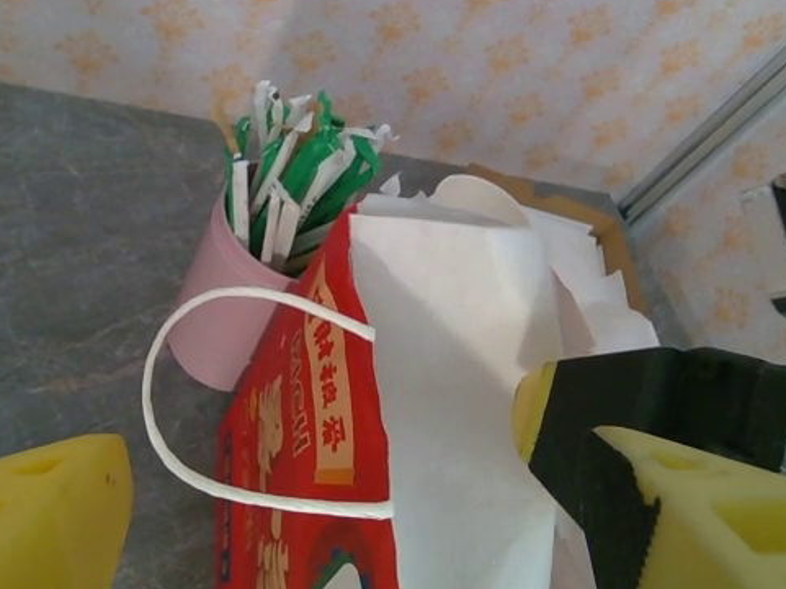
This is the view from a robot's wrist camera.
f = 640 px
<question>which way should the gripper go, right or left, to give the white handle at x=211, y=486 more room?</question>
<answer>right</answer>
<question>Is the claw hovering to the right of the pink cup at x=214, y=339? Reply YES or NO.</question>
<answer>YES</answer>
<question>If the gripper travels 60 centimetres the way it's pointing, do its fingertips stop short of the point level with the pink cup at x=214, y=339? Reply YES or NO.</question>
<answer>NO</answer>
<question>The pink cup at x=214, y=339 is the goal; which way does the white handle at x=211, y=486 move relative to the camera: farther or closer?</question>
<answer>farther</answer>
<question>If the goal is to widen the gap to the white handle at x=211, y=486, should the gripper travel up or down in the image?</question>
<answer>up</answer>
